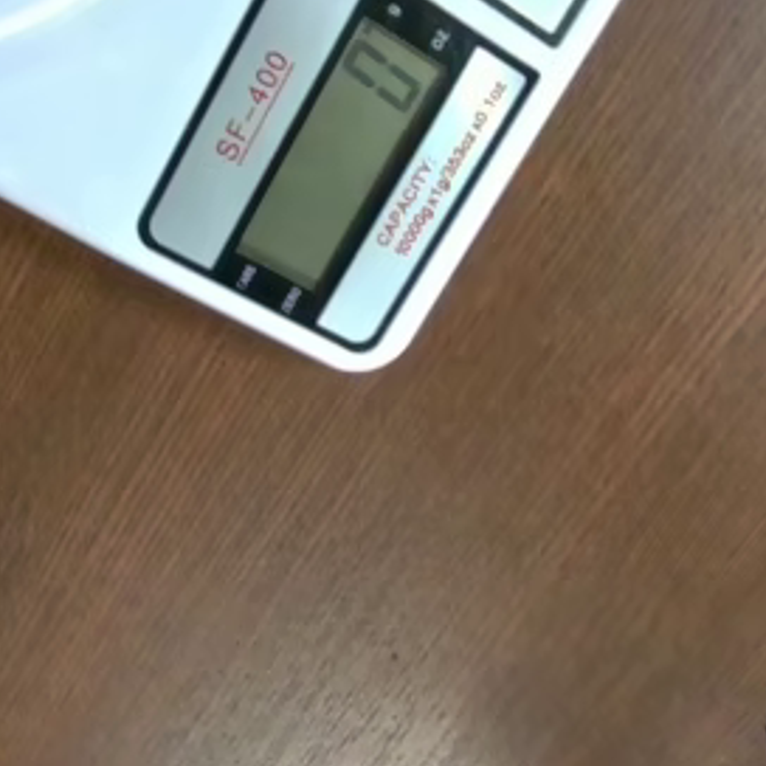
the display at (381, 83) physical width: 18 millimetres
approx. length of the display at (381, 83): 51 millimetres
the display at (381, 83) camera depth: 179 millimetres
